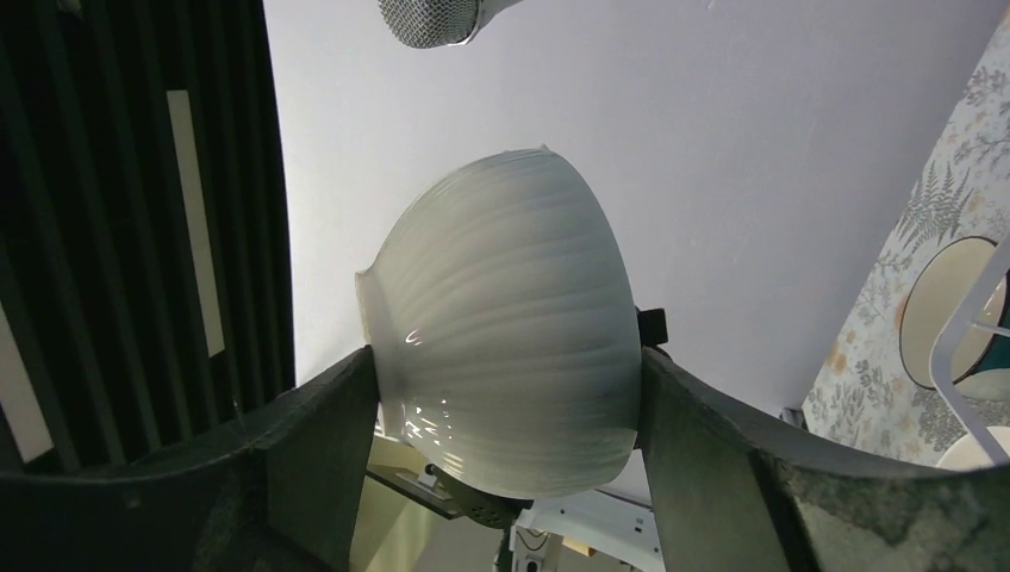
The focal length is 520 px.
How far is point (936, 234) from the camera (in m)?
0.519
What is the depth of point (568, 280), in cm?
12.8
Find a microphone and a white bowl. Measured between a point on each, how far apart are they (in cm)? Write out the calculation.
Microphone: at (429, 23), depth ≈ 23.6 cm
White bowl: at (499, 321), depth ≈ 12.9 cm
Difference across the image ≈ 13.6 cm
Depth difference = 23.6 - 12.9 = 10.7 cm
Total distance = √(difference across the image² + depth difference²) = √(13.6² + 10.7²) = 17.3 cm
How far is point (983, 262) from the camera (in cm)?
35.1
